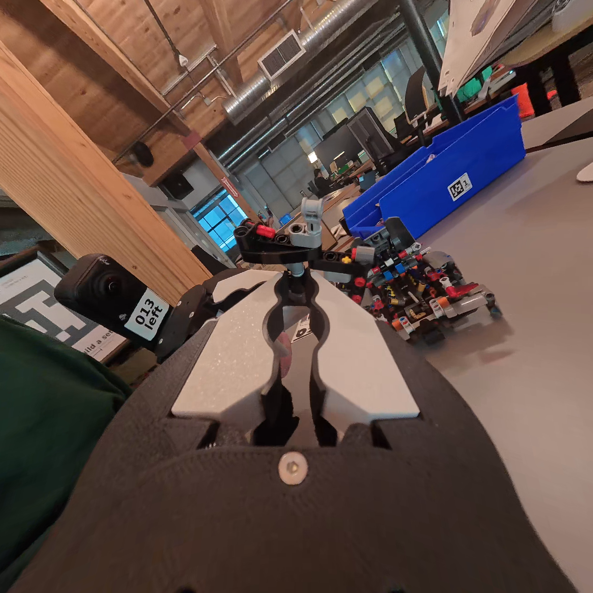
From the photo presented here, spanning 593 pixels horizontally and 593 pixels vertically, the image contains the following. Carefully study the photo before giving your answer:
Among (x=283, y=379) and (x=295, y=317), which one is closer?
(x=295, y=317)

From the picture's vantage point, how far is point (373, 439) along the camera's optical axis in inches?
2.39

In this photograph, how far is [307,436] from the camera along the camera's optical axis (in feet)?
0.845

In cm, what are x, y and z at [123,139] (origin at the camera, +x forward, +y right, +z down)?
(411.5, -286.3, -259.7)

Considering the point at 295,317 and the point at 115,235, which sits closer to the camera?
the point at 295,317

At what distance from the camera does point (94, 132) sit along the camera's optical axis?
140.45 inches

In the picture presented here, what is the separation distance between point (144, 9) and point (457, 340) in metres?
4.326

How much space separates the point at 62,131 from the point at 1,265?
0.330 metres

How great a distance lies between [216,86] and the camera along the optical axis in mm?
4403

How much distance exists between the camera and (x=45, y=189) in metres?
0.553

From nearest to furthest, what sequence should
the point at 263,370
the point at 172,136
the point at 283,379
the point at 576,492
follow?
the point at 263,370, the point at 576,492, the point at 283,379, the point at 172,136

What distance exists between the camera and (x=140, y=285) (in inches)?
8.50

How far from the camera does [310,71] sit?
4.818m

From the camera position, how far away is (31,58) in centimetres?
234.3

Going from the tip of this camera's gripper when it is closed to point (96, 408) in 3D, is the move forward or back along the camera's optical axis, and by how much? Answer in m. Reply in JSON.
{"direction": "forward", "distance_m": 0.086}

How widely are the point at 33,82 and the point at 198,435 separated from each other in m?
0.980

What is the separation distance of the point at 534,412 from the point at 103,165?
2.953ft

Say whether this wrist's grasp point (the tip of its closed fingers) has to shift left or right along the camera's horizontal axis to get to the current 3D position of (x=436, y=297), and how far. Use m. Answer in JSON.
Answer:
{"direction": "right", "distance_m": 0.155}

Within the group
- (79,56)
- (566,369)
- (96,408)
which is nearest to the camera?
(566,369)

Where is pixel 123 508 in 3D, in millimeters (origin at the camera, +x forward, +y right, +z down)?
(44, -30, 37)

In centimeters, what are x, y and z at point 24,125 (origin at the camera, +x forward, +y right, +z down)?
(51.5, -56.3, -35.3)

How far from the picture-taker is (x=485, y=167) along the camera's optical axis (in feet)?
1.437

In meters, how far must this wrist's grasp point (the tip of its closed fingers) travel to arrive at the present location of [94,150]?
0.801

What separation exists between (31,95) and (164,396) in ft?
2.859

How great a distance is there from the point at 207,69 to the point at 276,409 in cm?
560.5

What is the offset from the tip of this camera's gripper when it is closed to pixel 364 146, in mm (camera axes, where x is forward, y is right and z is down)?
(1502, 454, -980)

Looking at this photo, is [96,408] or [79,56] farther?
[79,56]
